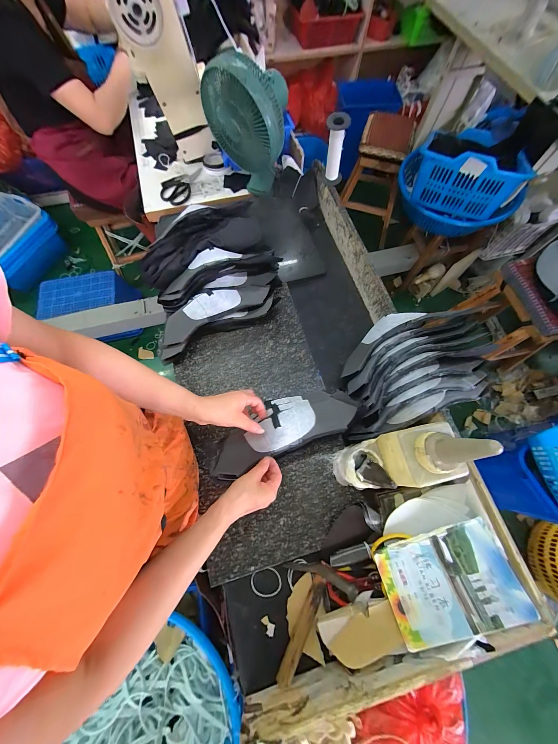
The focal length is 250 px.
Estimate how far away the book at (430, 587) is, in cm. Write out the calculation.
Endpoints: (397, 537), (442, 646)
Actual size ≈ 20.6 cm
Size in the image = √((442 − 397)² + (646 − 537)²) = 118 px
Depth = focal length × actual size / size in the image = 250 × 20.6 / 118 = 43.6 cm
